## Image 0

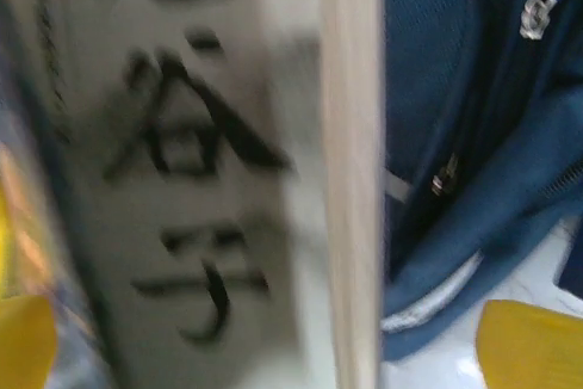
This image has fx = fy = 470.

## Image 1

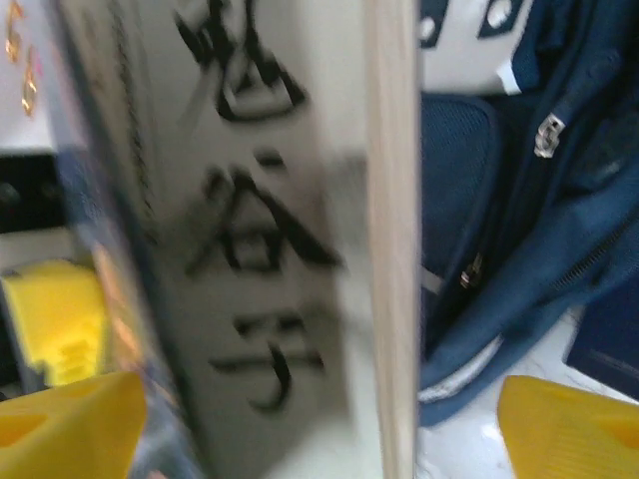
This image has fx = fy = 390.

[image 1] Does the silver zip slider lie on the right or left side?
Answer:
right
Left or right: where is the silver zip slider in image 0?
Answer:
right
